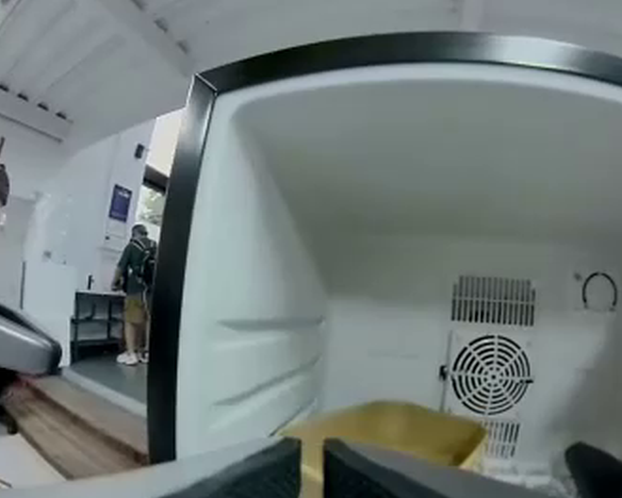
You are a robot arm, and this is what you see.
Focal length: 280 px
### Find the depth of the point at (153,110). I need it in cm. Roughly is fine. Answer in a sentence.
From where the picture was taken, the point at (153,110) is about 235cm away.

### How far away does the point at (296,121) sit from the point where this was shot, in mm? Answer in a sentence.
In camera coordinates, the point at (296,121) has a depth of 143mm.

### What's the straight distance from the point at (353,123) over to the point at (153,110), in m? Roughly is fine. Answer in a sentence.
The direct distance between the point at (353,123) and the point at (153,110) works out to 2.91m.

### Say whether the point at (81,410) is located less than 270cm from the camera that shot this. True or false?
True.

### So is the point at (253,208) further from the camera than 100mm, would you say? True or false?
True.

